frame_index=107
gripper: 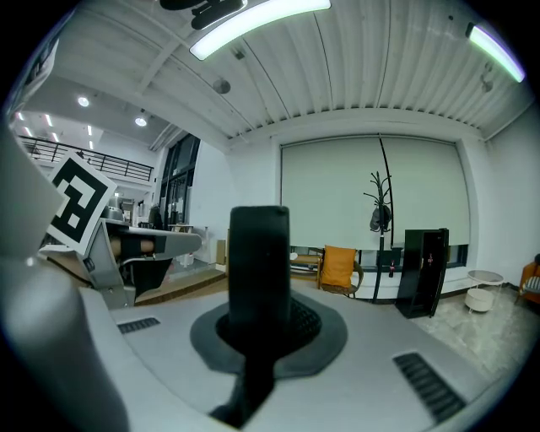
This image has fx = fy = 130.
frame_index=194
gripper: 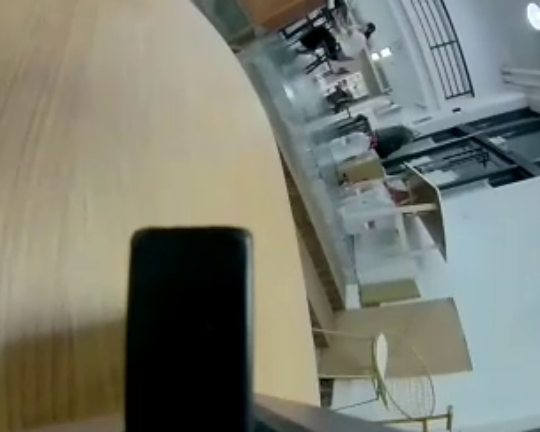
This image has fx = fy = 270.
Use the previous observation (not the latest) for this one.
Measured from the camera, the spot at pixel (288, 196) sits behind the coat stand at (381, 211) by 93 cm.
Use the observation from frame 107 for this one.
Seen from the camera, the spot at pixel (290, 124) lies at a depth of 193 cm.
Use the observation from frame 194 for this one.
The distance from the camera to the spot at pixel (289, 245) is 43 cm.
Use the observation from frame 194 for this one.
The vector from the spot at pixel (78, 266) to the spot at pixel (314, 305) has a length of 168 cm.
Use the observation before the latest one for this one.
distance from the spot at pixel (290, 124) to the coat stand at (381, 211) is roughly 196 cm
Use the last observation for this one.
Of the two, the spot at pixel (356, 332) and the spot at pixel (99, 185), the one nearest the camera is the spot at pixel (99, 185).
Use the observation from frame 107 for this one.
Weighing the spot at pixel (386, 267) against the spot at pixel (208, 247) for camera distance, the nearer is the spot at pixel (386, 267).
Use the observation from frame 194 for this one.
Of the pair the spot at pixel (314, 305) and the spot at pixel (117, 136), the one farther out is the spot at pixel (314, 305).
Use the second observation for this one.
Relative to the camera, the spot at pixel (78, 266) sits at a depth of 12 cm.
